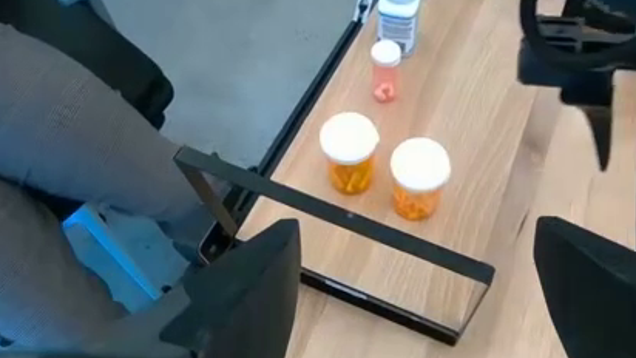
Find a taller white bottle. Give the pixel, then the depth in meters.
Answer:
(397, 2), 0.451 meters

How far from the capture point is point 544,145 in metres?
0.493

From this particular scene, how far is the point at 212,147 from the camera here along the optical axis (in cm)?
162.4

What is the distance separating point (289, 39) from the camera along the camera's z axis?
1822mm

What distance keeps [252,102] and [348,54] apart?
3.949ft

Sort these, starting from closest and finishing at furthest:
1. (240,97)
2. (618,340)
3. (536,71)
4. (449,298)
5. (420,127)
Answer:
(618,340), (536,71), (449,298), (420,127), (240,97)

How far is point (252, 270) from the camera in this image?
0.264 feet

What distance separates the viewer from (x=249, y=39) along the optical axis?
72.55 inches

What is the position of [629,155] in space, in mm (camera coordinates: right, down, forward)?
(322, -24, 475)

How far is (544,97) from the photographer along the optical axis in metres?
0.521

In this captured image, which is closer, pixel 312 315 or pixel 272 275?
pixel 272 275

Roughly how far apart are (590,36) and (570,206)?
0.253m

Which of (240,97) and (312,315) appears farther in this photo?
(240,97)

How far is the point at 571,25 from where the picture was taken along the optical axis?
0.265 m

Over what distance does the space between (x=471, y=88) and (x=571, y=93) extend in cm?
22.9

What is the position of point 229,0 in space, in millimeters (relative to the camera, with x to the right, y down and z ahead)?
(-340, -697, 1957)

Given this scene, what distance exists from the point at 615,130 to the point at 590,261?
19.45 inches

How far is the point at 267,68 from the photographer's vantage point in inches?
69.29
